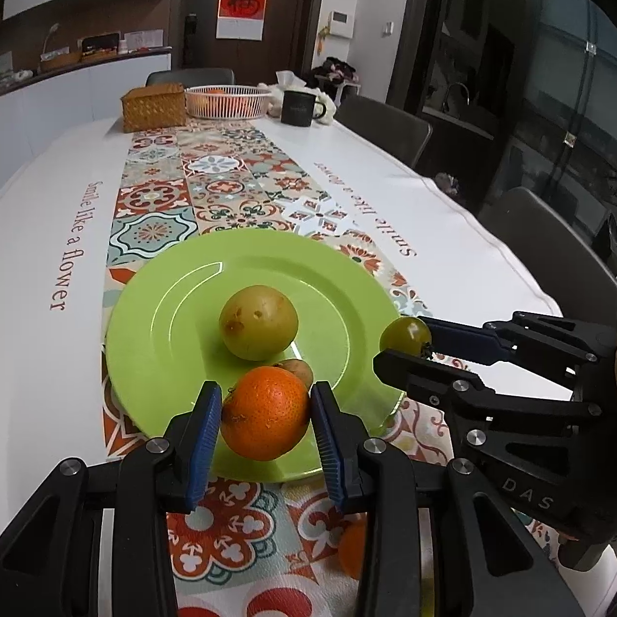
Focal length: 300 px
depth to the yellow-green fruit at (x=259, y=321)	17 cm
width across the yellow-green fruit at (x=259, y=321)	5 cm
the smaller orange at (x=354, y=536) or the green plate farther away	the green plate
